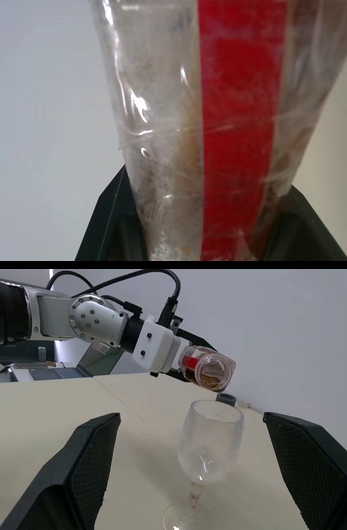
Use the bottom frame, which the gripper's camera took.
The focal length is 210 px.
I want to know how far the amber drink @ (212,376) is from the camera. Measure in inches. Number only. 9.4
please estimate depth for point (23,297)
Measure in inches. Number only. 9.2
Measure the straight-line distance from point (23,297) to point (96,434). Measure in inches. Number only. 9.7
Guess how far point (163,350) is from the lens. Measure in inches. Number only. 8.6
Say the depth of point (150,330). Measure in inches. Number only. 8.8
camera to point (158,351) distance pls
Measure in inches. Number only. 8.5
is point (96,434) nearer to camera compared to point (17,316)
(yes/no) Yes
